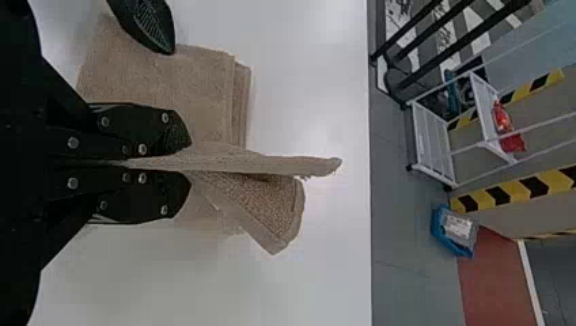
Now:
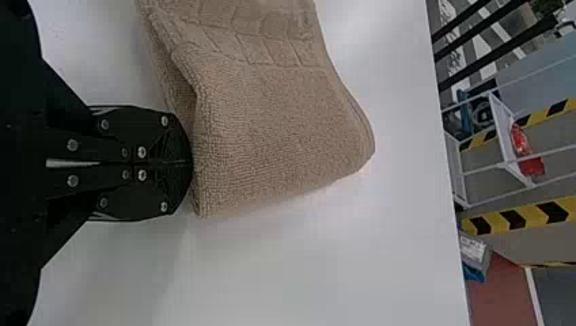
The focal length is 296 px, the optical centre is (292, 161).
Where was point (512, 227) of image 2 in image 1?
[498, 203]
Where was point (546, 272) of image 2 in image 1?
[542, 244]
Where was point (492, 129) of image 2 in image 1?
[475, 108]
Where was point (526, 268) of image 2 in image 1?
[519, 241]
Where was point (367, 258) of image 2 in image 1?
[265, 253]
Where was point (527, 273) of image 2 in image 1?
[520, 246]
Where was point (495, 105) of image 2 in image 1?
[476, 84]
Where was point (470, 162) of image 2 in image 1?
[457, 141]
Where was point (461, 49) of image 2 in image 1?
[450, 24]
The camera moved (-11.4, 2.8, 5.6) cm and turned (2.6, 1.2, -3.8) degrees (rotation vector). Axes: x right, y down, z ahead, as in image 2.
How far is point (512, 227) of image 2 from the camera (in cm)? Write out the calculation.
Same point in image 1: (498, 203)
Lens distortion: small
Without the rotation = (498, 203) rotated by (-2.6, -1.2, 3.8) degrees = (487, 229)
Disparity in x = 487 - 512 = -25 px
Pixels from centre = 487 - 292 = 195 px
Depth = (focal length * move right - pixels from centre * move ahead) / disparity = (296 * (-11.4) - 195 * 5.6) / (-25) = (-3374.4 - 1092) / (-25) = -4466.4 / (-25) = 178.7 cm
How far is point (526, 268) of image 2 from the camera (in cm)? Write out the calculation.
Same point in image 1: (519, 241)
Lens distortion: small
Without the rotation = (519, 241) rotated by (-2.6, -1.2, 3.8) degrees = (506, 269)
Disparity in x = 506 - 526 = -20 px
Pixels from centre = 506 - 292 = 214 px
Depth = (focal length * move right - pixels from centre * move ahead) / disparity = (296 * (-11.4) - 214 * 5.6) / (-20) = (-3374.4 - 1198.4) / (-20) = -4572.8 / (-20) = 228.6 cm
